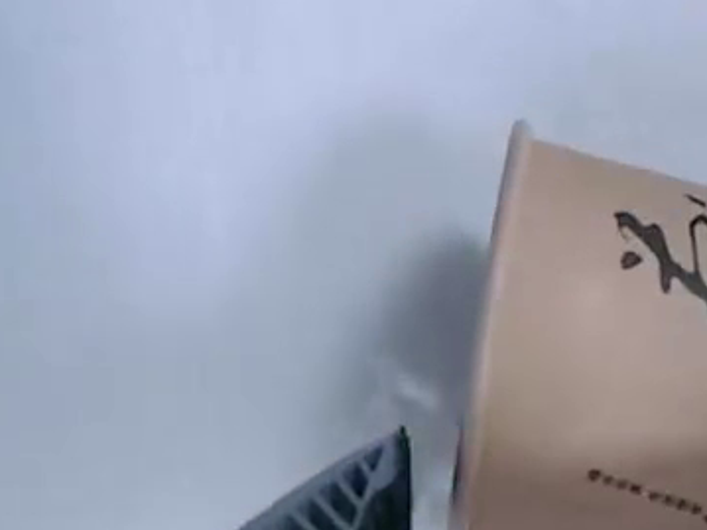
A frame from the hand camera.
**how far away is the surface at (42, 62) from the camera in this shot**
Roughly 17.7 cm from the viewpoint.

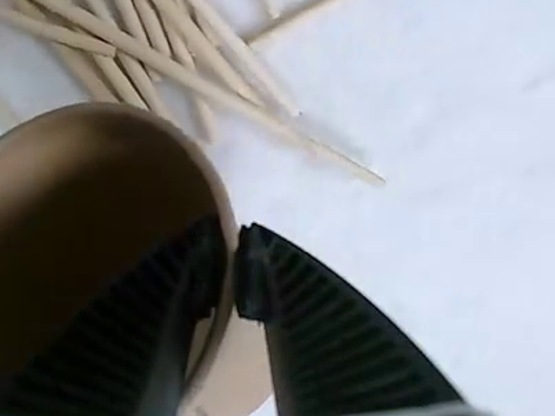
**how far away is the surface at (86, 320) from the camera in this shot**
Roughly 10.2 cm from the viewpoint.

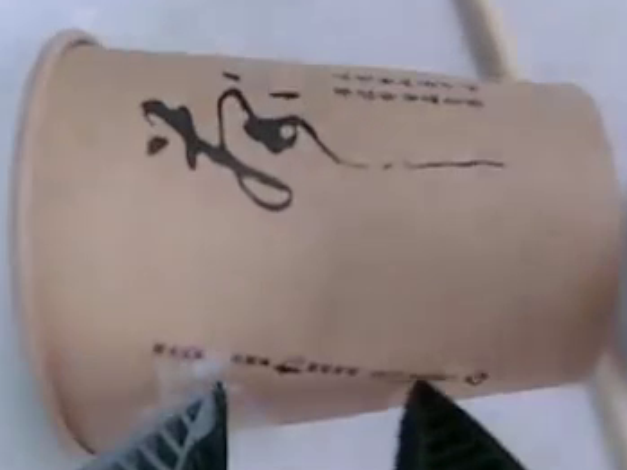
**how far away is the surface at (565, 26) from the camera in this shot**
Roughly 16.6 cm from the viewpoint.

